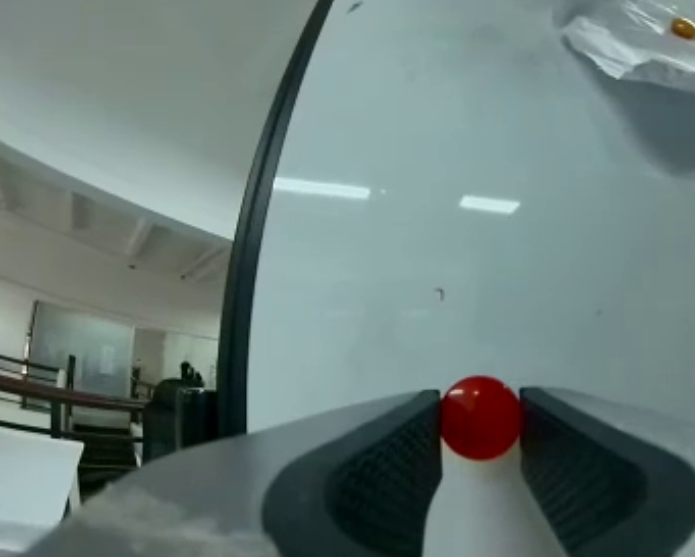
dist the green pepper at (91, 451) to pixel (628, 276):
No green pepper visible.
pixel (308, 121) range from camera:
214mm.
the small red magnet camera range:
101mm.
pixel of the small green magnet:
No small green magnet in this image.
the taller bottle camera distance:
Not in the image.
